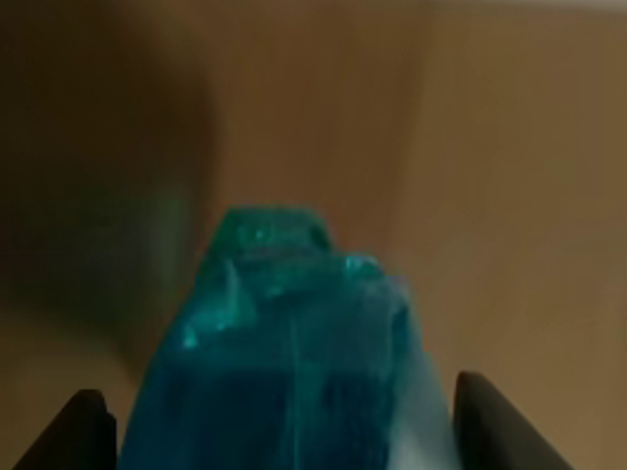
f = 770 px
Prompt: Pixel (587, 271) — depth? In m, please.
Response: ~0.565 m

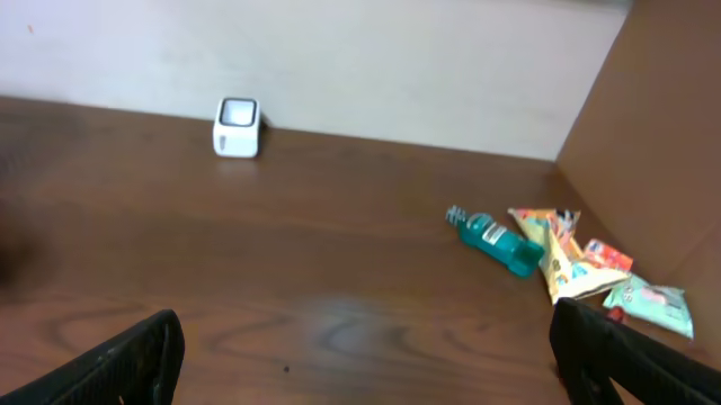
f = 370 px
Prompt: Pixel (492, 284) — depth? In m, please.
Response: ~0.591 m

